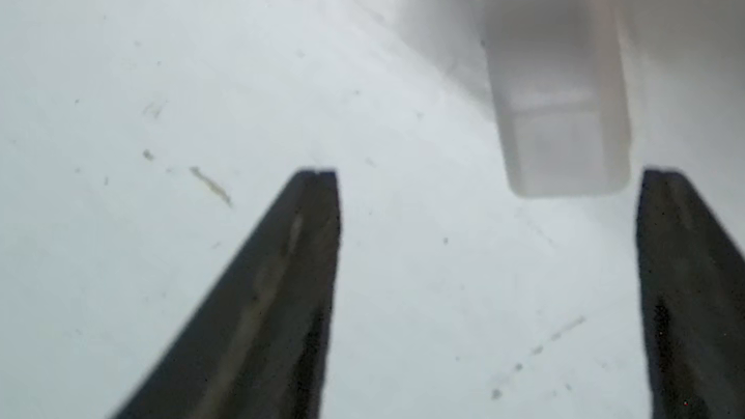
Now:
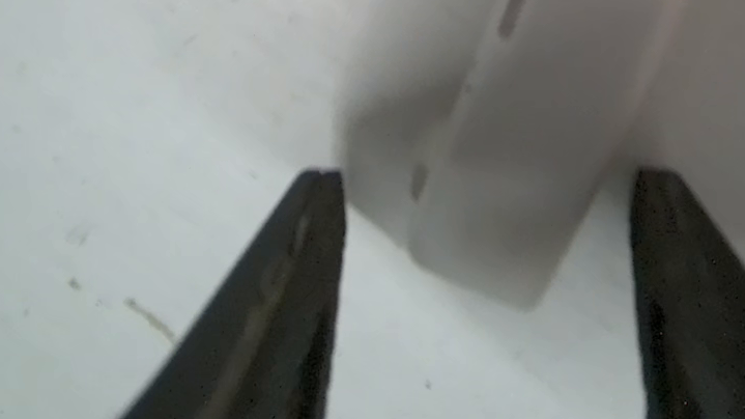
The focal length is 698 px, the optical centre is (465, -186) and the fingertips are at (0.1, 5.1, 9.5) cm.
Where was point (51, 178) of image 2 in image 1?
[132, 60]
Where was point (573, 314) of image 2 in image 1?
[563, 195]
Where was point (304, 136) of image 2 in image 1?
[343, 20]
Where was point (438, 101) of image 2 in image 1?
out of view
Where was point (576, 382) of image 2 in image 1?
[570, 235]
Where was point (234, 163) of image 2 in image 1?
[284, 44]
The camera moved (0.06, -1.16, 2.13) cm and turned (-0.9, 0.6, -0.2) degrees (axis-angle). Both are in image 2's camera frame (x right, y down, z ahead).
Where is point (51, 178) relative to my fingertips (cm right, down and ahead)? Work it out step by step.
Match in image 1: (132, 60)
Lens distortion: small
Without the rotation = (132, 60) rotated by (0.9, -0.6, 0.2) degrees = (124, 48)
Parallax in y = 48 − 178 = -130 px
Pixels from centre = 48 − (-186) = 234 px
Depth = (focal length × move down − pixels from centre × move ahead) / parallax = (698 × (-1.16) − 234 × 2.13) / (-130) = (-809.68 − 498.42) / (-130) = -1308.1 / (-130) = 10.1 cm
Right of the camera ≈ -6.0 cm
Down from the camera ≈ 4.9 cm
Offset = (right, down, depth) − fingertips = (-6.0, 4.9, 10.1) − (0.1, 5.1, 9.5) = (-6.1, -0.2, 0.6) cm
Between the fingers? no
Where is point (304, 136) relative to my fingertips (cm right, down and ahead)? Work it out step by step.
Match in image 1: (343, 20)
Lens distortion: small
Without the rotation = (343, 20) rotated by (0.9, -0.6, 0.2) degrees = (335, 8)
Parallax in y = 8 − 136 = -128 px
Pixels from centre = 8 − (-186) = 194 px
Depth = (focal length × move down − pixels from centre × move ahead) / parallax = (698 × (-1.16) − 194 × 2.13) / (-128) = (-809.68 − 413.22) / (-128) = -1222.9 / (-128) = 9.6 cm
Right of the camera ≈ -2.2 cm
Down from the camera ≈ 4.1 cm
Offset = (right, down, depth) − fingertips = (-2.2, 4.1, 9.6) − (0.1, 5.1, 9.5) = (-2.3, -1.0, 0.1) cm
Between the fingers? maybe
